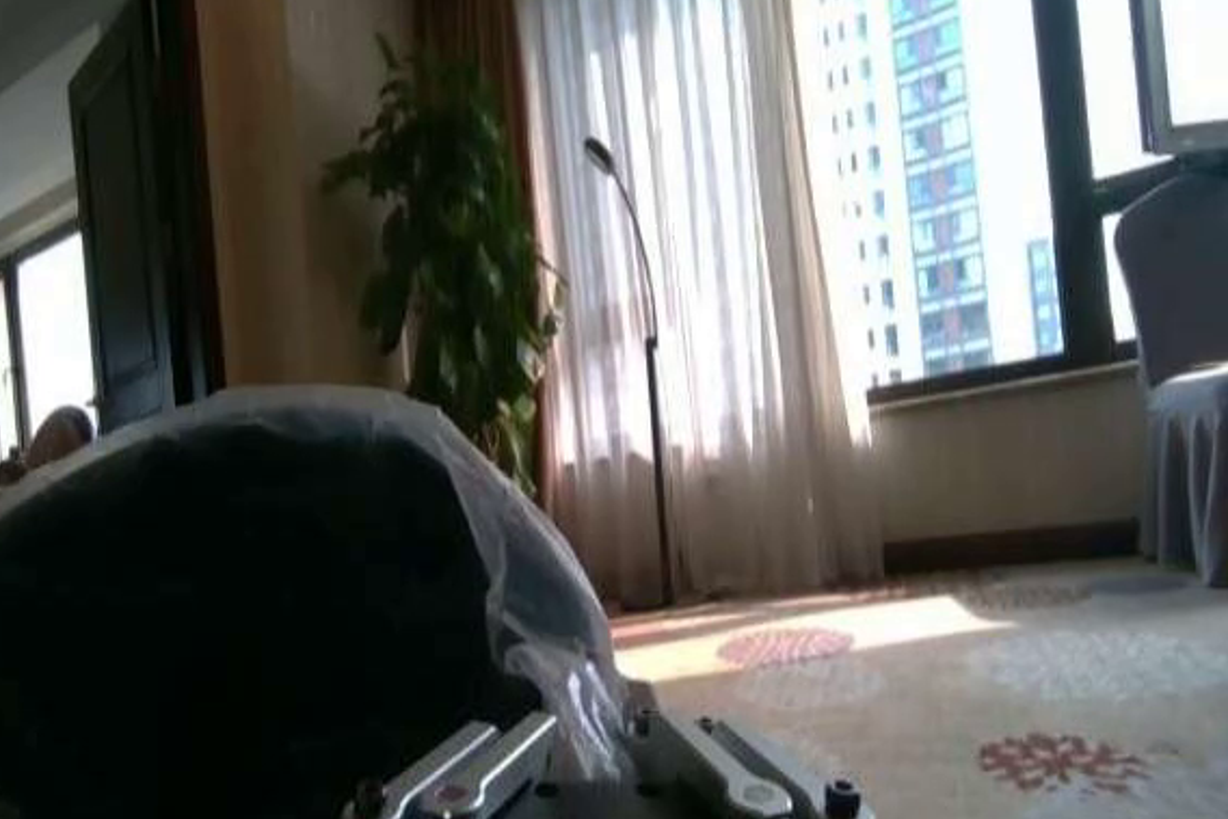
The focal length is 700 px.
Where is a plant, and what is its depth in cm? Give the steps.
Location: (463, 266)
Edge pixels: (363, 300), (531, 235)
Apparent size = sqrt((531 - 363)^2 + (300 - 235)^2) = 180 px
Real size: about 61.7 cm
Distance = focal length * real size / apparent size = 700 * 61.7 / 180 = 239.9 cm
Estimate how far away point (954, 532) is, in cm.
249.7
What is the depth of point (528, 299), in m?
2.577
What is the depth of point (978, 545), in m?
2.458
